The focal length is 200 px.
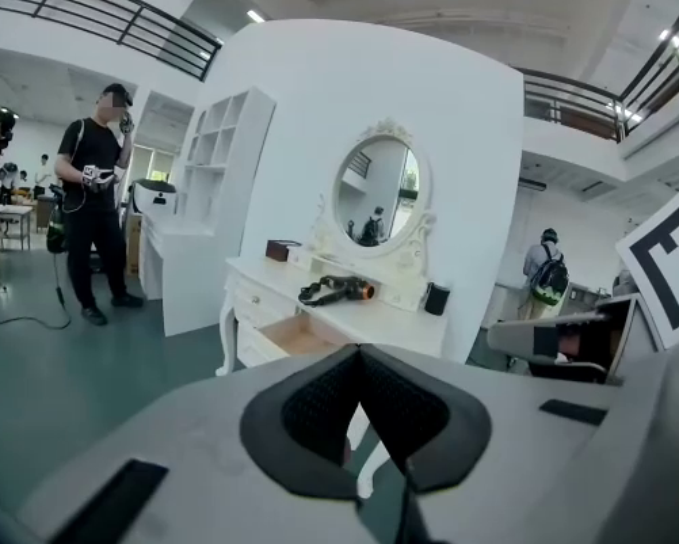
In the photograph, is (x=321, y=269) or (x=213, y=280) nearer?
(x=321, y=269)

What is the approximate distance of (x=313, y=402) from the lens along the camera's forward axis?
0.078 metres

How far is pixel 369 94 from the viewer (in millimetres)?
914

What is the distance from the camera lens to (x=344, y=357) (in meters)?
0.099

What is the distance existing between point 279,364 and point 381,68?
58.02 inches

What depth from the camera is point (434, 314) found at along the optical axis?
81.7 cm

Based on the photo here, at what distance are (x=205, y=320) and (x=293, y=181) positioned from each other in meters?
1.311

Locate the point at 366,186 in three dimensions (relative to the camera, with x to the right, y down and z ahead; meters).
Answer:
(0.139, -0.444, 0.997)

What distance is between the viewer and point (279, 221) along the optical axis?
52.64 inches

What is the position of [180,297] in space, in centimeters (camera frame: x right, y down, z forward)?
(-115.2, 21.3, 131.4)

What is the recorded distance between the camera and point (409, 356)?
97 mm

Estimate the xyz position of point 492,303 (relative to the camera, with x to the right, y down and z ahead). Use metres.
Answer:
(2.190, 0.505, 2.525)

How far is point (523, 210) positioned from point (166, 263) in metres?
4.312

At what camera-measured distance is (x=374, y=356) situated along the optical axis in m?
0.099

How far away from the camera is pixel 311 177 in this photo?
1.172 meters

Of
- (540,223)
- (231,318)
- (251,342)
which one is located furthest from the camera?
(540,223)

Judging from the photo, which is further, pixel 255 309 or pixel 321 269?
pixel 321 269

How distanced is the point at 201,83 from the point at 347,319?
406.3 centimetres

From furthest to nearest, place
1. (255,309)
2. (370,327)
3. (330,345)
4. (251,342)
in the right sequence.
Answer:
(255,309) → (330,345) → (370,327) → (251,342)

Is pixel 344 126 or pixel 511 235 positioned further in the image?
pixel 511 235

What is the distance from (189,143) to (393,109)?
9.520 feet

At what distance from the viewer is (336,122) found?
1041 mm

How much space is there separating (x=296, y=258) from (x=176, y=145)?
11.507 feet
